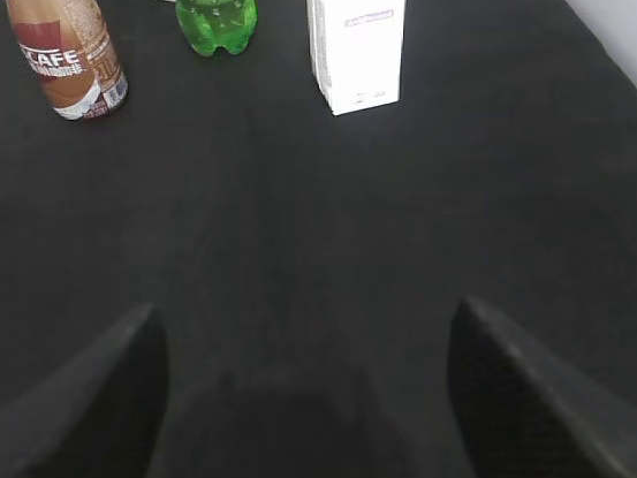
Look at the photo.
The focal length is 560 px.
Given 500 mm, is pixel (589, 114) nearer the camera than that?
Yes
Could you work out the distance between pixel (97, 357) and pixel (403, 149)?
It's about 282 mm.
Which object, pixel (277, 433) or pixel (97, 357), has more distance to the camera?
pixel (277, 433)
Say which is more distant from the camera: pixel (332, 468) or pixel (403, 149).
Pixel (403, 149) is further.
